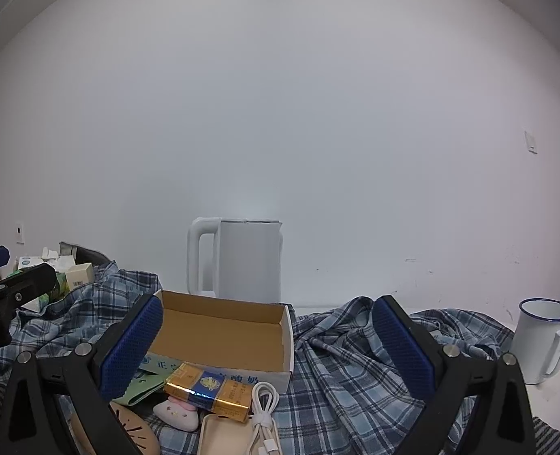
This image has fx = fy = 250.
Which of these two is further from the camera: the pink plush toy seen at (179, 409), the surface at (261, 26)?
The surface at (261, 26).

So which is further, the gold-and-blue packet seen at (211, 391) or the white kettle seen at (240, 261)?
The white kettle.

Please estimate how far the gold-and-blue packet seen at (211, 391) lies from the white kettle seen at (240, 261).
27.9 cm.

Depth to the surface at (360, 245), please.
58.4 cm.

